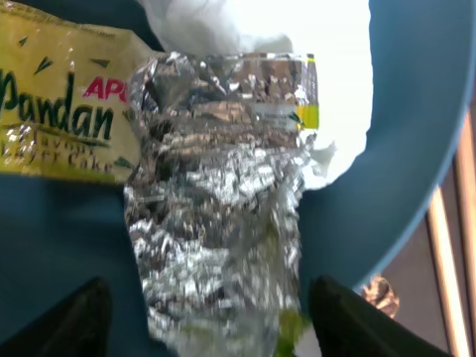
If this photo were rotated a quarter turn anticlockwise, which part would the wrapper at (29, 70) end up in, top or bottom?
bottom
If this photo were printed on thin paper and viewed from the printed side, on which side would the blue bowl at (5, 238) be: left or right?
left
